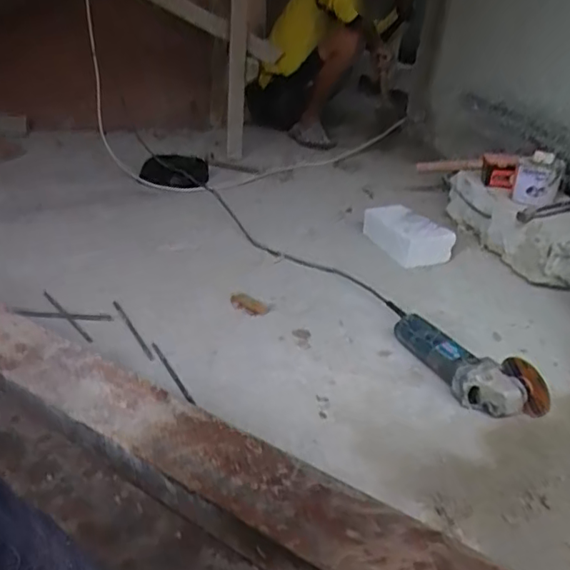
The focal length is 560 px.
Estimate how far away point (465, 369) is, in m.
0.95
